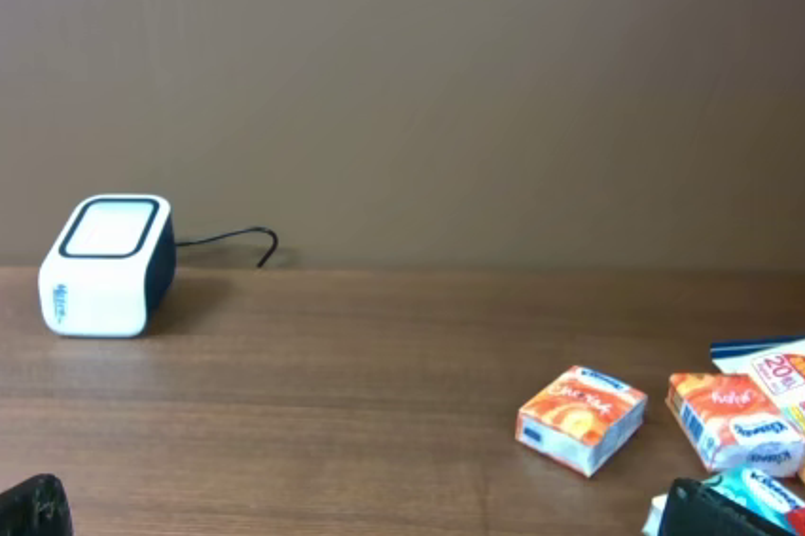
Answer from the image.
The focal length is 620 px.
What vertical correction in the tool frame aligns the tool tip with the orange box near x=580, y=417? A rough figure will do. down 0.16 metres
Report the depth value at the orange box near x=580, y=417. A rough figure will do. approximately 0.37 metres
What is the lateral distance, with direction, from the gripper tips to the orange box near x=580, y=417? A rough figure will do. right 0.13 metres
